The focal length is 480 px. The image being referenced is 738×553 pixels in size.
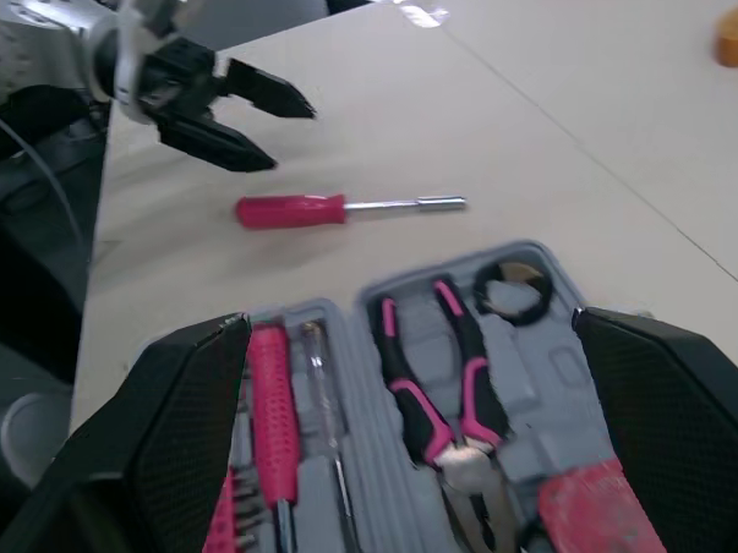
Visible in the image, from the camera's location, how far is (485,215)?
1.163 ft

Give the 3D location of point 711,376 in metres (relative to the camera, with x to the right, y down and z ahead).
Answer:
(0.047, 0.014, 0.065)

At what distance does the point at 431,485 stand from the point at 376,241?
19.0 cm

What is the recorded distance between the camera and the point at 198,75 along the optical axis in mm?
312

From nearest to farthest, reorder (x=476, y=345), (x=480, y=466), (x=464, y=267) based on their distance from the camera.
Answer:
(x=480, y=466) < (x=476, y=345) < (x=464, y=267)

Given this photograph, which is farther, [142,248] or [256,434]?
[142,248]

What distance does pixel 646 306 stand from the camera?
0.280 metres

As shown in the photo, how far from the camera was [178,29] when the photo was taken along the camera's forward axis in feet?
0.998

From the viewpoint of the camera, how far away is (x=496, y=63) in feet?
1.629

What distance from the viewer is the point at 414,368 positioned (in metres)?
0.256

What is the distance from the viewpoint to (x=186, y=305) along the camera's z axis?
1.137ft

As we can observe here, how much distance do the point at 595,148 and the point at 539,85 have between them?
11.1 cm

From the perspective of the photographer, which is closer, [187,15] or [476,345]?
[476,345]

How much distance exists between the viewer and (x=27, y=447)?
0.357 metres

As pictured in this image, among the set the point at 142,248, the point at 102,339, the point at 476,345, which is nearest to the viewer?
the point at 476,345

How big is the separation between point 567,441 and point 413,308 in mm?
108

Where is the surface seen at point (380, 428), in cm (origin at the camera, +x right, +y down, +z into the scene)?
(0.5, 7.4, 23.1)

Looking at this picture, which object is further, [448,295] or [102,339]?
[102,339]

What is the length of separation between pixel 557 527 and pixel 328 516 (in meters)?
0.096

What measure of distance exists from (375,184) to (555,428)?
0.248 meters

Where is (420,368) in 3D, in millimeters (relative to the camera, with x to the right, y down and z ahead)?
(27, 50, 256)

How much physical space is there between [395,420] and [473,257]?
110 millimetres

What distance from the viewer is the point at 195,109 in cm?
32.0
